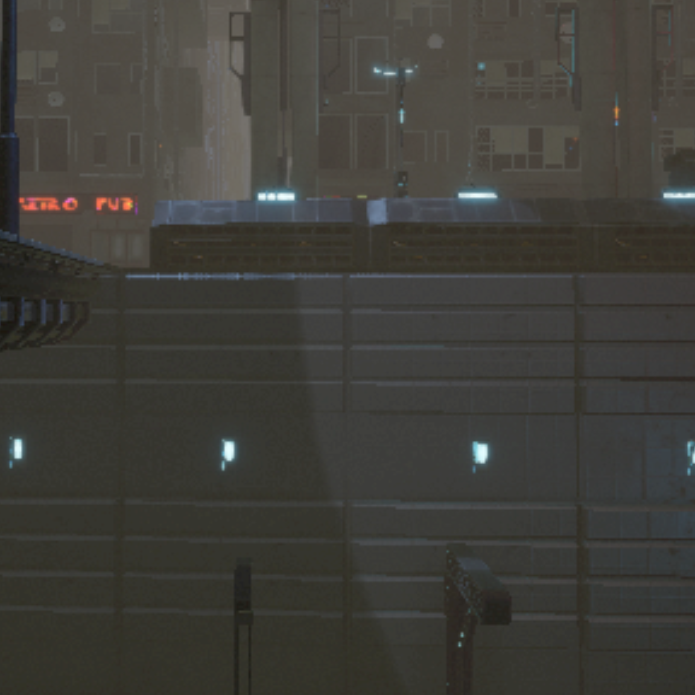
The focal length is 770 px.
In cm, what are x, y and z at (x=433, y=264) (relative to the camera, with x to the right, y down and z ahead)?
(219, -233, 2126)

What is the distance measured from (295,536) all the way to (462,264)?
28.0 ft

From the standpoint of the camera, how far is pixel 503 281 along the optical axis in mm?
20903

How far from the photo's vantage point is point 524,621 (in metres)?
21.3

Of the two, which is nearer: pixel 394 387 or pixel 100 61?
pixel 394 387

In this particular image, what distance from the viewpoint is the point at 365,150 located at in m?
30.2

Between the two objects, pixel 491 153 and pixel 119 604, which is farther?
pixel 491 153

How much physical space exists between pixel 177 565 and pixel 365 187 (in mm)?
17490

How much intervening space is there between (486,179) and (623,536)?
15.9 meters

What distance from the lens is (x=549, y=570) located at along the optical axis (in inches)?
841

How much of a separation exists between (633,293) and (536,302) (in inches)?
97.9

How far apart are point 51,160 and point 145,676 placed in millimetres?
19353

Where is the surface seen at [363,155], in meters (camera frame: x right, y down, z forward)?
(0.50, -7.64, 30.21)

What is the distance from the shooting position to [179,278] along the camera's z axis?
2006 centimetres

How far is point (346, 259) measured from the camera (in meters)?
21.2

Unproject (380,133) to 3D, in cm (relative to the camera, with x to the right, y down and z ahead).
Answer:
(116, -849, 3024)

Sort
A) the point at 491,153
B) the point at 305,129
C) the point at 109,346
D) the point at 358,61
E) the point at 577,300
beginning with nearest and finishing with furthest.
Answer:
the point at 109,346
the point at 577,300
the point at 305,129
the point at 358,61
the point at 491,153

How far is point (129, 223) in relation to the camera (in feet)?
102

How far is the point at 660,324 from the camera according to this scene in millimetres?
21361

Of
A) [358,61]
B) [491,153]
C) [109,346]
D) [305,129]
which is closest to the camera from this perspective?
[109,346]

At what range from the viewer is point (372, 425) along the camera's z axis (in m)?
20.9

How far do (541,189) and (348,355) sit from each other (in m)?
15.2

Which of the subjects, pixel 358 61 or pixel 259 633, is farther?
pixel 358 61
